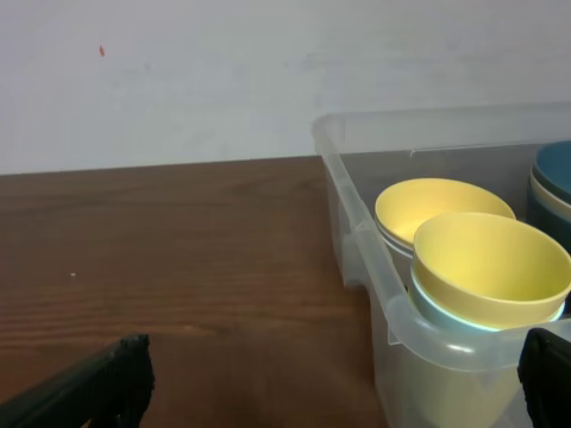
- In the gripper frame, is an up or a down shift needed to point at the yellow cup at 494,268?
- Down
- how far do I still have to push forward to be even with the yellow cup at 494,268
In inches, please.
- 4.5 in
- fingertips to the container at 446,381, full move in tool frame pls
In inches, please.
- Right: 2.2 in, then down: 2.9 in, then forward: 2.2 in
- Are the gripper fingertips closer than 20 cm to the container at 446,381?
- Yes
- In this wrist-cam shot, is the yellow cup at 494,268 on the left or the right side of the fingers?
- Right
